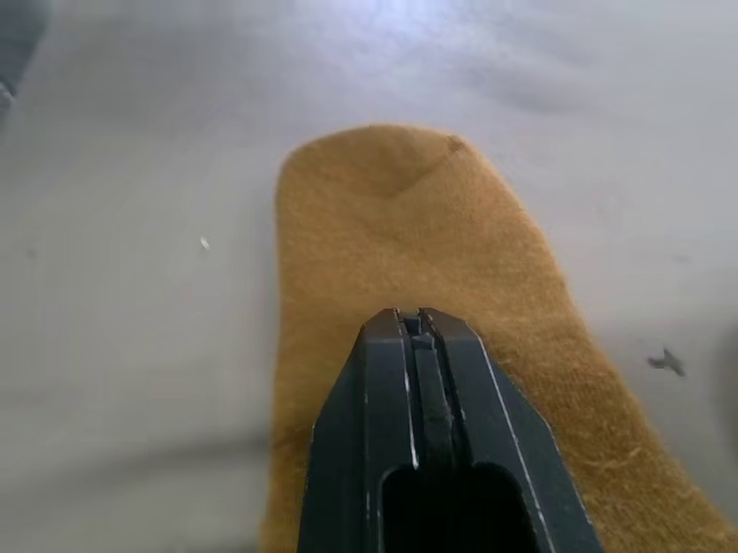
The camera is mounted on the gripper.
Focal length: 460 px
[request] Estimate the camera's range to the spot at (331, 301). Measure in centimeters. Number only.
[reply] 10.4
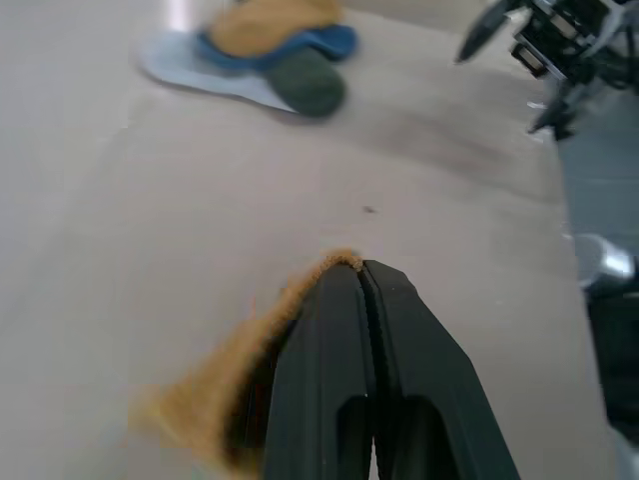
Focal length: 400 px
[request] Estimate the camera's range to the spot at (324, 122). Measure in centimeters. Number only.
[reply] 35.5
